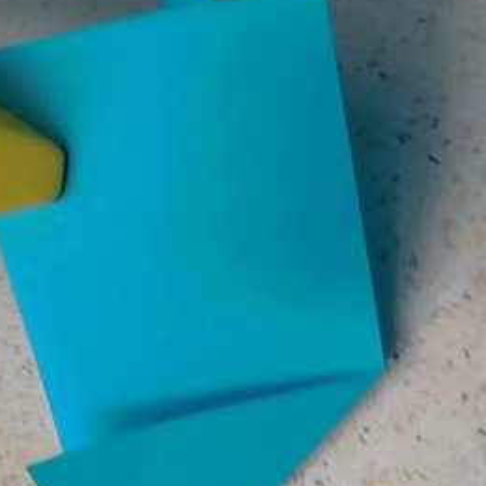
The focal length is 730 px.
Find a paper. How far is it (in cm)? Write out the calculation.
Pixel: (191, 285)
Edge pixels: (24, 324), (366, 259)
Span in the image = sqrt((366 - 24)^2 + (324 - 259)^2) = 348 px
True span: about 9.5 cm
Depth = focal length * true span / span in the image = 730 * 9.5 / 348 = 19.9 cm
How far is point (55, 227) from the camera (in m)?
0.19
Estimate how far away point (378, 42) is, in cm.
22.0
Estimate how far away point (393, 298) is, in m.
0.20
